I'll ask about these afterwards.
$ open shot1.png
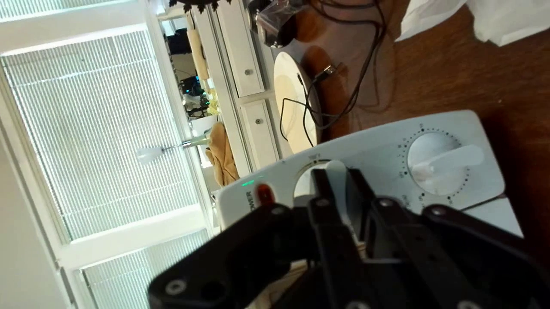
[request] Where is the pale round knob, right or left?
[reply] Right
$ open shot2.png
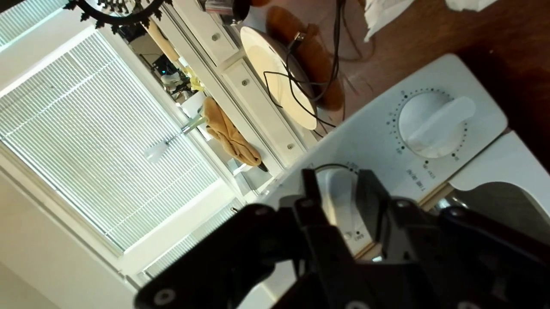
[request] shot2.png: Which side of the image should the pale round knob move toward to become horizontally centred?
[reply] Left
